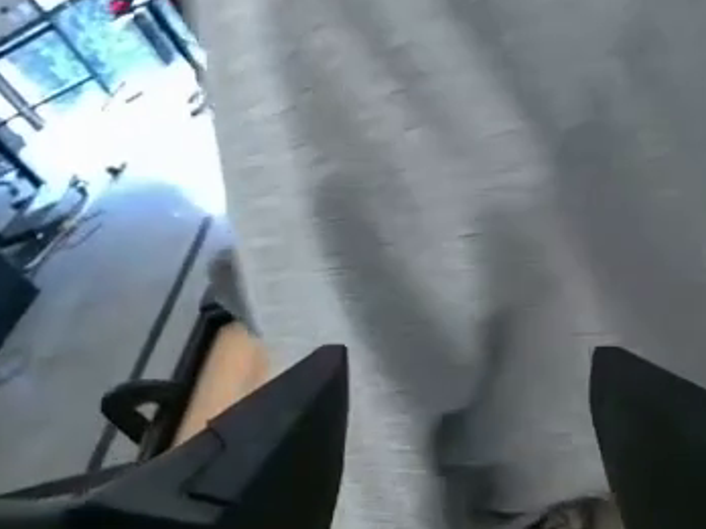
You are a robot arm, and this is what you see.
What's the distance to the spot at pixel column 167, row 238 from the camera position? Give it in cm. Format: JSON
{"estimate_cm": 314}

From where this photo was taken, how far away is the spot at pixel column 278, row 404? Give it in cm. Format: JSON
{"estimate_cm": 8}

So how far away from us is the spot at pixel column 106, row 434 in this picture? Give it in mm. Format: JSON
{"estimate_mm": 2244}

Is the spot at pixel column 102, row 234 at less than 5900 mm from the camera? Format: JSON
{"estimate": true}

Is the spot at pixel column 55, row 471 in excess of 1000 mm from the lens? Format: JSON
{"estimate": true}

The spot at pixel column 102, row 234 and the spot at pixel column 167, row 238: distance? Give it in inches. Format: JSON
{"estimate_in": 25}

